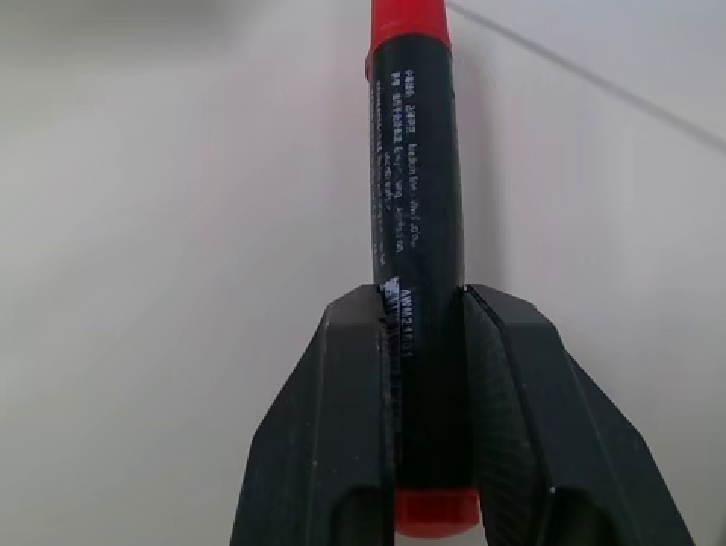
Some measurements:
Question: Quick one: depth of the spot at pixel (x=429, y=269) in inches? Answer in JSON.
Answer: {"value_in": 3.7}

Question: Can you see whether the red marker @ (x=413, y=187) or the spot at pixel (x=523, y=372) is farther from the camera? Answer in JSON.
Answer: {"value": "red marker @ (x=413, y=187)"}

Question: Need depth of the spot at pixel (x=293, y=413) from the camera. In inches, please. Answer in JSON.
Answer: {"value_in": 2.6}

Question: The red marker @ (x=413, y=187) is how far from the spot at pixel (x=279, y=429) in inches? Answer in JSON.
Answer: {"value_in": 2.0}

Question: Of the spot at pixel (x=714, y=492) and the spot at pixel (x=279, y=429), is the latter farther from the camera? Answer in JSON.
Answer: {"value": false}

